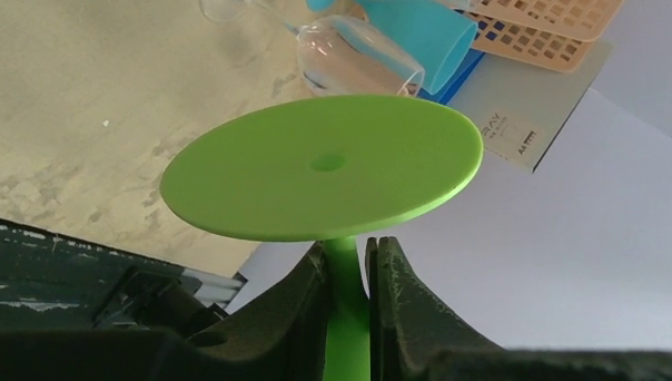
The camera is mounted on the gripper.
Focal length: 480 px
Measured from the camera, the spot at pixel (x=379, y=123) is 11.9 cm away.
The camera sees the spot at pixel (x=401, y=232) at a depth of 92.4 cm.
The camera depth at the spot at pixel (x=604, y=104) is 94.6 cm.
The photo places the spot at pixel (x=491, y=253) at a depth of 89.1 cm.
